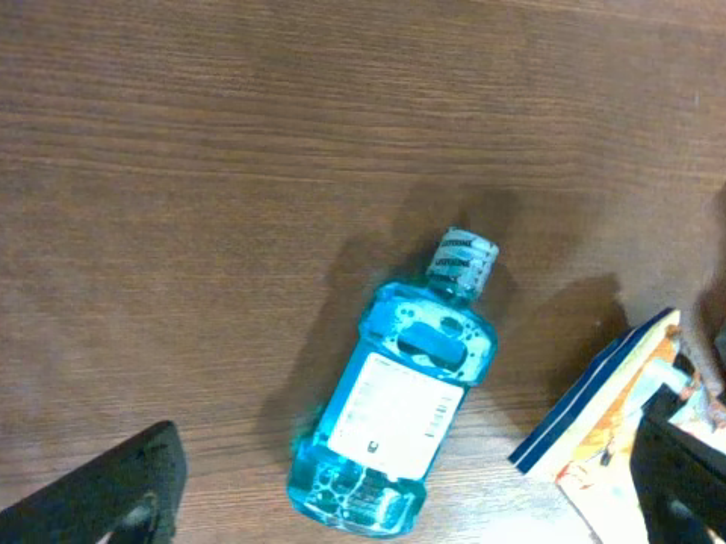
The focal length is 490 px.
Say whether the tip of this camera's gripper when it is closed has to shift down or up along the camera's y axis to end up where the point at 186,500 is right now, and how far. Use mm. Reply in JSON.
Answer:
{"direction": "down", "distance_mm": 95}

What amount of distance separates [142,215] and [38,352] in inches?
3.46

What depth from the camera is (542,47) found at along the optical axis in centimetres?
28.5

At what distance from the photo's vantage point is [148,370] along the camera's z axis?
0.275 m

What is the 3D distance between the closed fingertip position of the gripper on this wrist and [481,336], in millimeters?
175

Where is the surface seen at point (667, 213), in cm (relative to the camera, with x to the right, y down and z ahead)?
(20.5, -3.9, 31.0)

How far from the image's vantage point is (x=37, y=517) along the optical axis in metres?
0.066

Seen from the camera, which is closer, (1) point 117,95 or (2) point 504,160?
(1) point 117,95

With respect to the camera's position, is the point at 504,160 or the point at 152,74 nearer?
the point at 152,74

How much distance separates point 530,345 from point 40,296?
27.5 cm

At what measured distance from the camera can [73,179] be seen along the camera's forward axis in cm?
26.0

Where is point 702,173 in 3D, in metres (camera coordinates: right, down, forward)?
(0.230, -0.067, 0.310)

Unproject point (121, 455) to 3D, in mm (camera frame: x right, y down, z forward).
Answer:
(-38, 30, 82)

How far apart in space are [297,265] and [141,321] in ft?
0.283

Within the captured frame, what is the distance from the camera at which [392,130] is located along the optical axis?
0.279 meters

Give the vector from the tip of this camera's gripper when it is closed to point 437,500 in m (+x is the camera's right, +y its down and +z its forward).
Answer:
(0.040, 0.112, 0.214)

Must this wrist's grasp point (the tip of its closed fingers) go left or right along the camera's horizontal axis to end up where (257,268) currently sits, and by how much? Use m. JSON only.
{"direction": "left", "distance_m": 0.065}

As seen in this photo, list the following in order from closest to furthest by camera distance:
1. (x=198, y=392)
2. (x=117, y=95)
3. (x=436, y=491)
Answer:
(x=117, y=95)
(x=198, y=392)
(x=436, y=491)

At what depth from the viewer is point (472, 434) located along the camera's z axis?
0.307 metres

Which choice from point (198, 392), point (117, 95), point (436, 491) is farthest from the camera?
point (436, 491)

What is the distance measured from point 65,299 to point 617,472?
0.329m

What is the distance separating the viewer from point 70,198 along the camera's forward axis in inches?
10.26

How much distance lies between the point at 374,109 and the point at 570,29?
5.23 inches

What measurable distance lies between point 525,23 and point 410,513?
0.290m

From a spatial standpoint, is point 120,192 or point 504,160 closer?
point 120,192

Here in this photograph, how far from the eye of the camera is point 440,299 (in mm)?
258

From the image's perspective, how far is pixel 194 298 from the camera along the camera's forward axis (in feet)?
0.899
